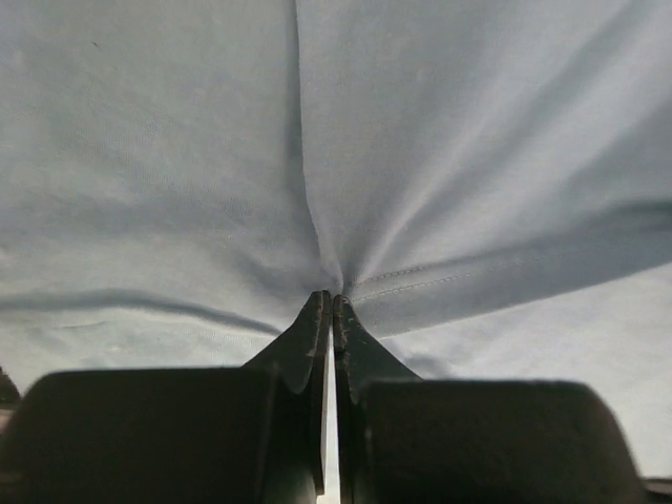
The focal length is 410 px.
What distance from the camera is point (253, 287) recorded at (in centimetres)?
16.0

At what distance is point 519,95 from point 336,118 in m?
0.067

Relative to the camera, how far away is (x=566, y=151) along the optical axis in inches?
6.31

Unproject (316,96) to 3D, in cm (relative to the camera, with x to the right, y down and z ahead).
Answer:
(-0.7, -5.2, 13.3)

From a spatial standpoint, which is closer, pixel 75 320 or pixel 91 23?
pixel 91 23

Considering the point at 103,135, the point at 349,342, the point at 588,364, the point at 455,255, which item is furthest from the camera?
the point at 588,364

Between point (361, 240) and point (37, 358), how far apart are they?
130 mm

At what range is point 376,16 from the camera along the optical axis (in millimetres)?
126

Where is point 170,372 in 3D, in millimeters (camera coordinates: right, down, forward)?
(-14, 10, 35)

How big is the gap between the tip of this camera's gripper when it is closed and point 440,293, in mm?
56

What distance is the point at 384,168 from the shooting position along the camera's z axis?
148mm

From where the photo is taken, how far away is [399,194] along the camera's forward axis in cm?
15.3

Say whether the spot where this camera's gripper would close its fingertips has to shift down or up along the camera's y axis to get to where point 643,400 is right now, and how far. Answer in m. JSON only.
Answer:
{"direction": "down", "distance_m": 0.070}

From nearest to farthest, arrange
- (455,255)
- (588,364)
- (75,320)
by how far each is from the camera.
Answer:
(75,320)
(455,255)
(588,364)

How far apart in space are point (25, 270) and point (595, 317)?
0.822 ft

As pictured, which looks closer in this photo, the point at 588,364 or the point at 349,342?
the point at 349,342

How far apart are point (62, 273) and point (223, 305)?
0.056 meters

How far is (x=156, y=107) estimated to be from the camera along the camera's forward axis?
12.6 centimetres

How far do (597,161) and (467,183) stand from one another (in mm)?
57

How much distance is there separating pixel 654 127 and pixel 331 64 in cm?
13.5

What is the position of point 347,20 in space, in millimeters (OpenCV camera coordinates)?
(3, -72, 125)

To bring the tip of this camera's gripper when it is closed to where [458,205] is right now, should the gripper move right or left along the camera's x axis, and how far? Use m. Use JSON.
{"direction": "right", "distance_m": 0.049}

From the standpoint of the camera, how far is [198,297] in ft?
0.513

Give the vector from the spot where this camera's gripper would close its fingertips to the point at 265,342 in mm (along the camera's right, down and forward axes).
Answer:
(-29, 17, 23)

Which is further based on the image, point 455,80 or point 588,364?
point 588,364

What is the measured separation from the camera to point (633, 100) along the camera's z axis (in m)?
0.156

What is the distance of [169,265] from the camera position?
14.7 cm
